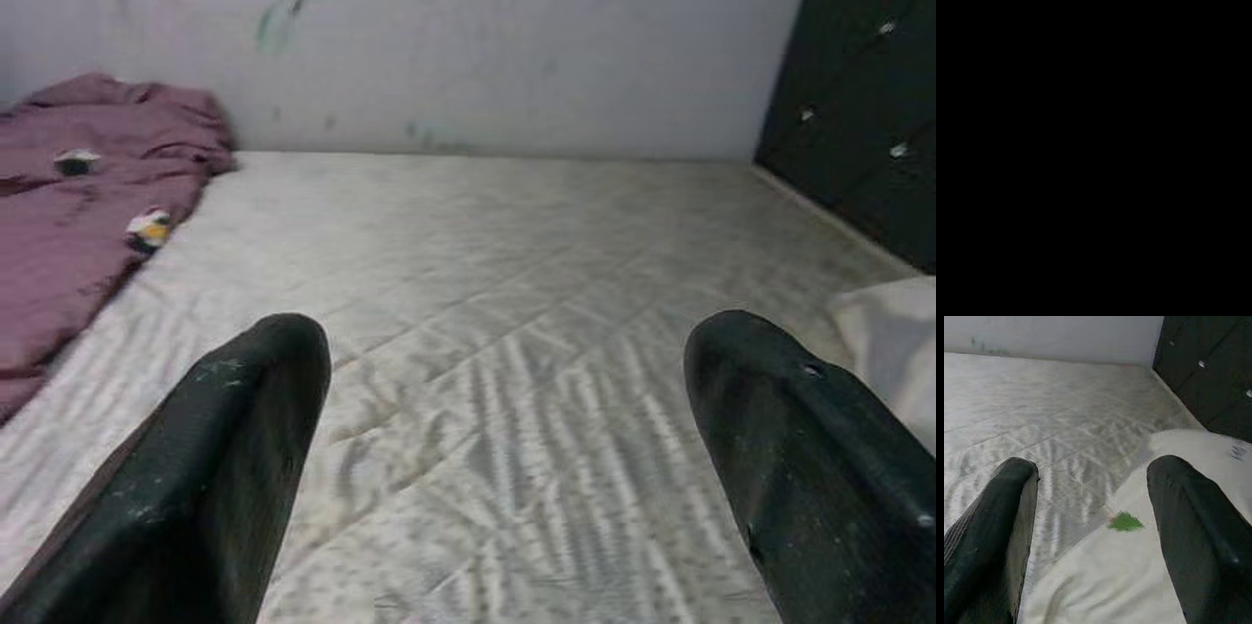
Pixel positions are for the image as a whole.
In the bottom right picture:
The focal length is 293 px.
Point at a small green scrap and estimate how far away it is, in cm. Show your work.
Position in the image: (1127, 522)
Endpoints: (1110, 521), (1140, 521)
Apparent size = 1140 - 1110 = 30 px
Actual size ≈ 4.3 cm
Depth = focal length * actual size / apparent size = 293 * 4.3 / 30 = 42.0 cm
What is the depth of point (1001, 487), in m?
0.074
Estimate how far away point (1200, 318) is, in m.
1.007
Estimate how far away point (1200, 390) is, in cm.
99.6
